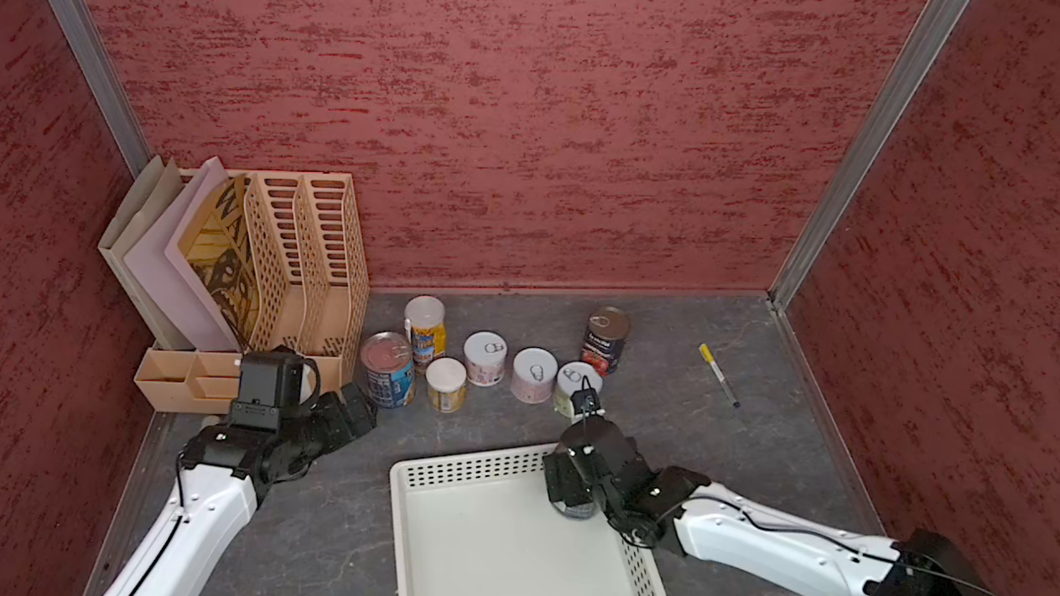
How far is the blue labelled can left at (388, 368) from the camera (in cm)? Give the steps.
Edge pixels: (383, 329), (392, 408)
Physical span ≈ 13.3 cm
Apparent span = √((392 − 383)² + (408 − 329)²) = 80 px
Focal length ≈ 610 px
Distance from the camera = focal length × physical span ÷ apparent span = 610 × 13.3 ÷ 80 = 101.4 cm
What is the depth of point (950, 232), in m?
0.847
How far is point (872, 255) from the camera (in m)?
1.009
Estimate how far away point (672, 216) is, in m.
1.128
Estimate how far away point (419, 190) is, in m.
1.077
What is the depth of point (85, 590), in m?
0.905
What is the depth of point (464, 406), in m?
1.052
